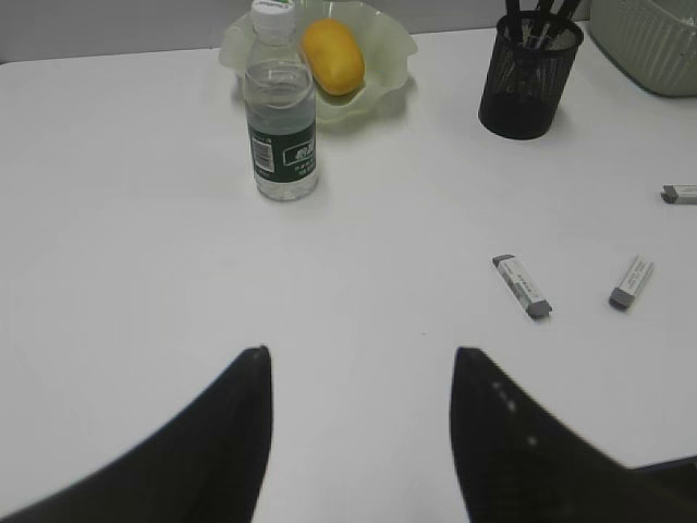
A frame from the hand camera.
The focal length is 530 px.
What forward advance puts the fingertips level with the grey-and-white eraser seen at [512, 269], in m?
Approximately 0.297 m.
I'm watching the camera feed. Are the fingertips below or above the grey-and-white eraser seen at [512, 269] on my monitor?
In the 2D image, the fingertips are below the grey-and-white eraser seen at [512, 269].
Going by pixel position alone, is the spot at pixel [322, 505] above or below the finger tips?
The spot at pixel [322, 505] appears below the finger tips in the shot.
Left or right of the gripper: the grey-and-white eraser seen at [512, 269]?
right
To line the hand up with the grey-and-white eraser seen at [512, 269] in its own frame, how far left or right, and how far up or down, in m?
The gripper should go 0.128 m right and 0.102 m down.
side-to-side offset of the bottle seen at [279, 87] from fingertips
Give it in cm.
Estimate: 5.7 cm left.
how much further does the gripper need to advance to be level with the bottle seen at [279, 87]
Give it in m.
The bottle seen at [279, 87] is 0.324 m ahead.
